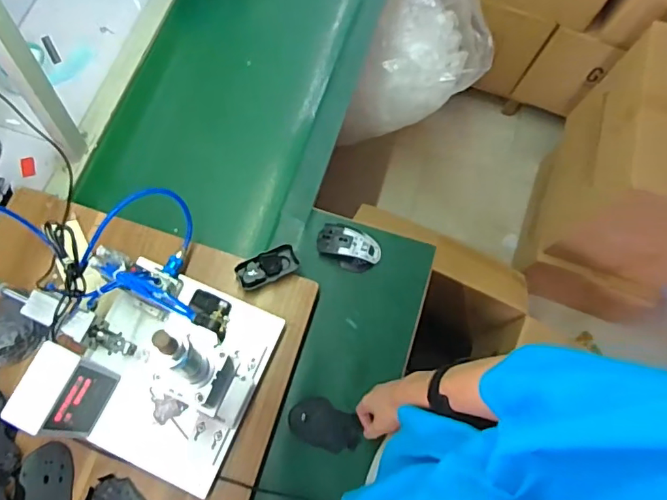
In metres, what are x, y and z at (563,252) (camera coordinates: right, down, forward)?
(0.641, 0.012, 1.560)

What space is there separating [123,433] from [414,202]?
141.9 centimetres

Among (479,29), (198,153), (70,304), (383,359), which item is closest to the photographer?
(70,304)

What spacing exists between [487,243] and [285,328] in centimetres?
127.2

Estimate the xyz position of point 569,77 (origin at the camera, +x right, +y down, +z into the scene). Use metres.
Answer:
(0.750, -0.559, 1.805)

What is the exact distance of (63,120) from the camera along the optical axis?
2.909ft

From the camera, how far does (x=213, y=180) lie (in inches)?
41.01

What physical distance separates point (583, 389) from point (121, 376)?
66.6 centimetres

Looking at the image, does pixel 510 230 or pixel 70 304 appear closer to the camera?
pixel 70 304

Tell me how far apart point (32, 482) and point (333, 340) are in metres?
0.53

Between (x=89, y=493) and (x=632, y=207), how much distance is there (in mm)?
1311

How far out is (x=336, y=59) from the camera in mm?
1134

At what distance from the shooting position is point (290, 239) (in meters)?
0.96

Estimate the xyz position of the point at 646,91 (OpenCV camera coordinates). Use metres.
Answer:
(0.755, -0.386, 1.389)

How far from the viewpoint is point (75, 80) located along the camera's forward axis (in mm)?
1040

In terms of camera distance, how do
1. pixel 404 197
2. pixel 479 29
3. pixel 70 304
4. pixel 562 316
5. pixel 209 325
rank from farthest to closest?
1. pixel 404 197
2. pixel 562 316
3. pixel 479 29
4. pixel 70 304
5. pixel 209 325

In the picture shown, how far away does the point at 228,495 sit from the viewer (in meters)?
0.77

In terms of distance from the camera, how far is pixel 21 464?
724mm

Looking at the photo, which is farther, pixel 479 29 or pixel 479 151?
pixel 479 151

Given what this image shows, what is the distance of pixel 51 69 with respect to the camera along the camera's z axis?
3.390 feet

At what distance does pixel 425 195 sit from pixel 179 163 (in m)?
1.13

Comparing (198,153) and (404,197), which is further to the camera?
(404,197)

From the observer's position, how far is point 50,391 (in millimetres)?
598
